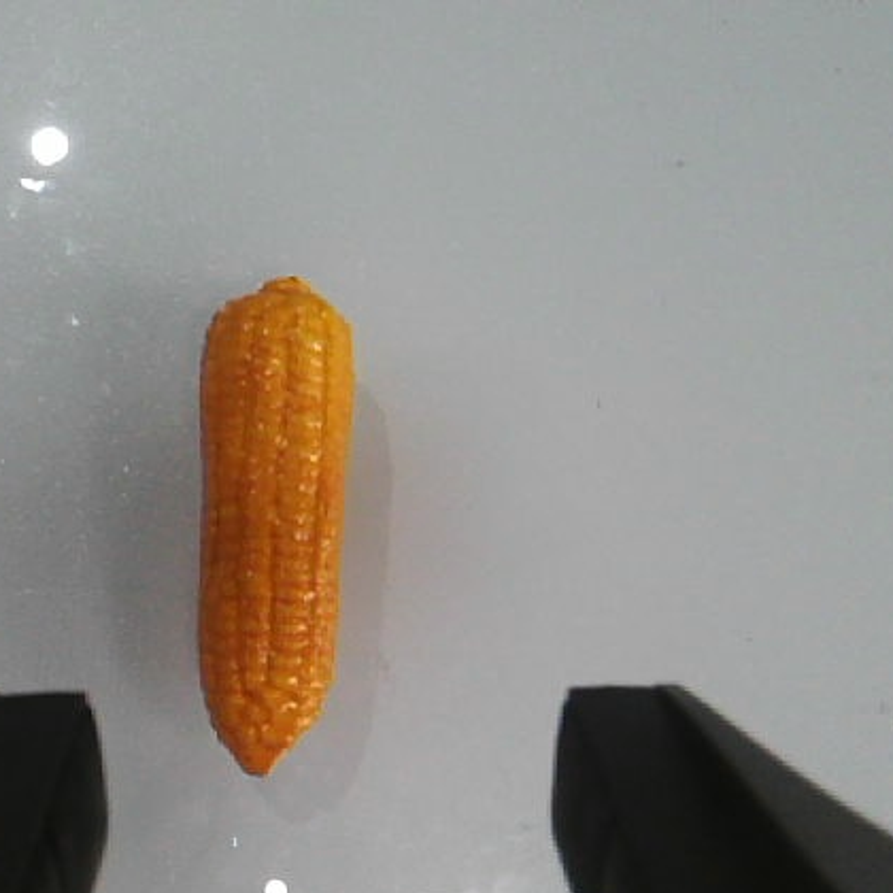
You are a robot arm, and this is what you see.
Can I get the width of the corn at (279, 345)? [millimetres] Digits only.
38
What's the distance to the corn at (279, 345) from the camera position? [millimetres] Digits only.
286
